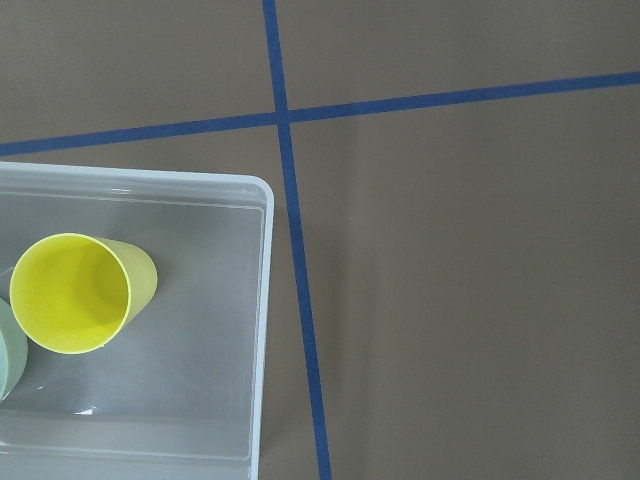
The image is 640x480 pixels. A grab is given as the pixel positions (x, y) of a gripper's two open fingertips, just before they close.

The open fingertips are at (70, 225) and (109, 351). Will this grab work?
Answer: Yes

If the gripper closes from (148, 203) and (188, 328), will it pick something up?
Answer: No

